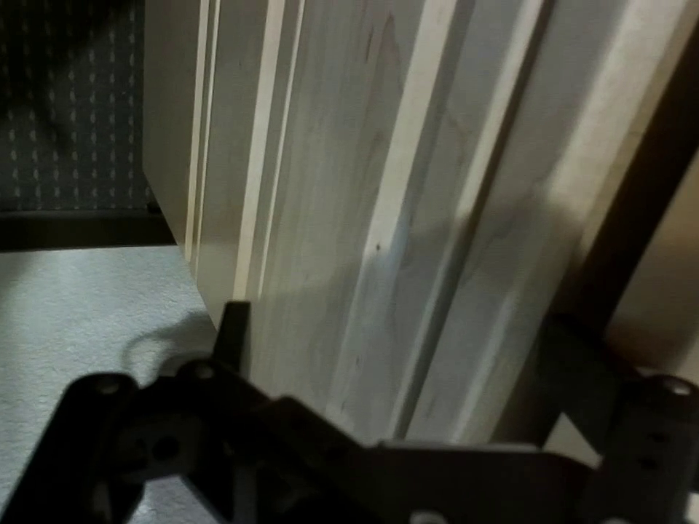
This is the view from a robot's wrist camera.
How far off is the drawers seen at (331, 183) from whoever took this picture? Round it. ~24 centimeters
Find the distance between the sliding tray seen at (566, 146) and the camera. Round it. ~13 centimeters
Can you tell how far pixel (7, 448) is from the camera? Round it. ~43 centimeters
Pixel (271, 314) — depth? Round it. ~31 centimeters
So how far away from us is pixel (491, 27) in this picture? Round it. ~15 centimeters
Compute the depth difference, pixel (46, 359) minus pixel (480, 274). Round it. ~37 centimeters
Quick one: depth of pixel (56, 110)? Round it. ~69 centimeters
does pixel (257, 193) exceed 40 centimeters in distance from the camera no
